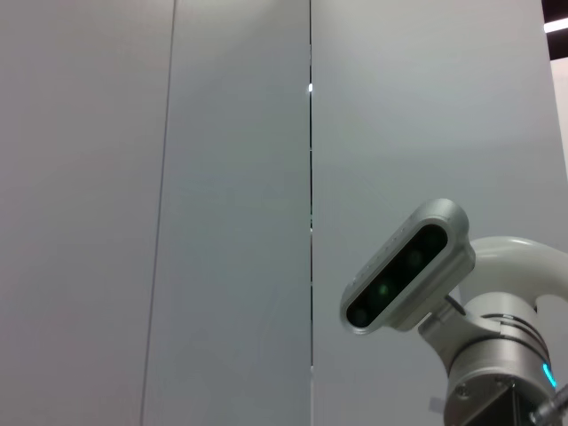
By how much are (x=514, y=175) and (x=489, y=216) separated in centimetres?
7.3

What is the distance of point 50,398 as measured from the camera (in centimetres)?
42.9

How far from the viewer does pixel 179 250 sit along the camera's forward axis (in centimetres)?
60.3

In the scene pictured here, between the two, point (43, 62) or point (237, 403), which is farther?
point (237, 403)

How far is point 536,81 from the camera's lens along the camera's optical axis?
0.843 metres

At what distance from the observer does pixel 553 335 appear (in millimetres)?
779

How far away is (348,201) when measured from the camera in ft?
3.095

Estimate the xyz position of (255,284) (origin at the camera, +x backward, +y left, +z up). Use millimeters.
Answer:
(-757, 32, -97)

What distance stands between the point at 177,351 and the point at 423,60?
643mm

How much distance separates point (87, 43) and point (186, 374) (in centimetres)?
35.4

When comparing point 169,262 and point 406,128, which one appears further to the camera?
point 406,128

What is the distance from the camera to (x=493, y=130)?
0.853 m

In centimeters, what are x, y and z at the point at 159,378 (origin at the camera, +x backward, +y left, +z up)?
(-55.2, 12.0, -16.6)

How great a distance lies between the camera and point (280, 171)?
864 millimetres

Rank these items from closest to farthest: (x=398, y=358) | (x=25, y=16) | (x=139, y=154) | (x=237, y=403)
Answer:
(x=25, y=16)
(x=139, y=154)
(x=237, y=403)
(x=398, y=358)

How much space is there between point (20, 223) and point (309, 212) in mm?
599

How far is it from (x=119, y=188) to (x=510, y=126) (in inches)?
24.18

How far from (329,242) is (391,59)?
340mm

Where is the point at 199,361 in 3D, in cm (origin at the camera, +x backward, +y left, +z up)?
(-61.9, 9.0, -16.7)

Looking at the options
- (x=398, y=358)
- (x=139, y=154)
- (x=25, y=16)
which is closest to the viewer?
(x=25, y=16)

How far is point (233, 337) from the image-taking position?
692mm

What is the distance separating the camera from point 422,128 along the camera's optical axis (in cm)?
90.5

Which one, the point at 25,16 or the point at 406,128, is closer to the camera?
the point at 25,16
